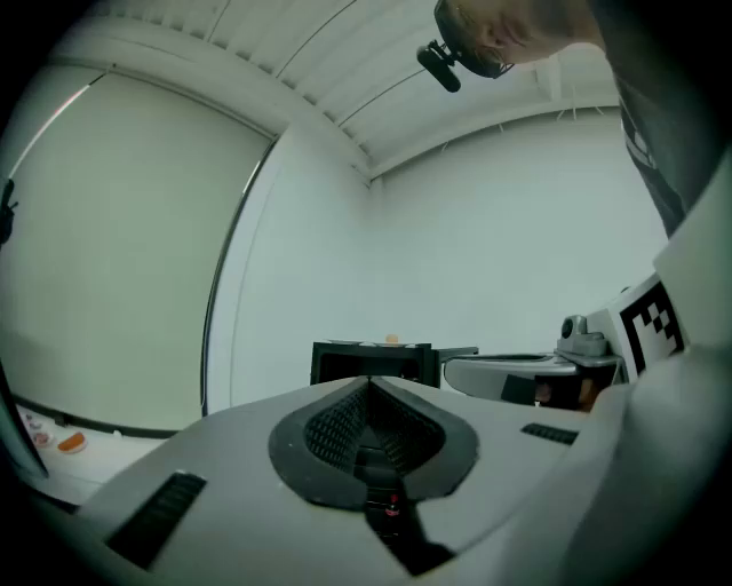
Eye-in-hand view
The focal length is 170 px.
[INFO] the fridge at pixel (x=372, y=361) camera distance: 553 mm
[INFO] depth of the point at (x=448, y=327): 1067 mm
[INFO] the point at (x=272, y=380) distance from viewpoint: 759 mm
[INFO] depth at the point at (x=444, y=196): 1276 mm
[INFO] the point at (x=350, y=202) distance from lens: 1518 mm
